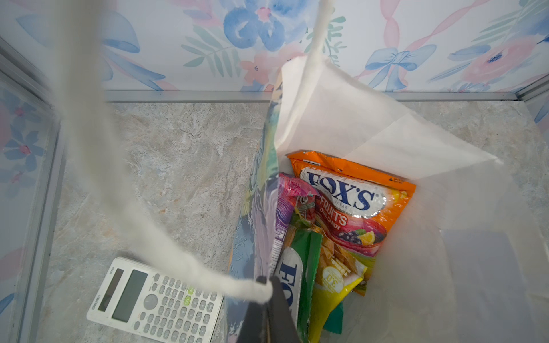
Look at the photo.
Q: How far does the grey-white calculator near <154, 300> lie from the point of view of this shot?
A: 27.1 cm
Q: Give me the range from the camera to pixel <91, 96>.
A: 35.3 cm
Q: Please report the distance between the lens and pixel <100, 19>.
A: 26.9 cm
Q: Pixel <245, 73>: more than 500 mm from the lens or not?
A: no
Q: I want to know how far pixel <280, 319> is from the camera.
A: 6.6 cm
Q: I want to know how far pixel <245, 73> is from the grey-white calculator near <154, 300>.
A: 39.3 cm
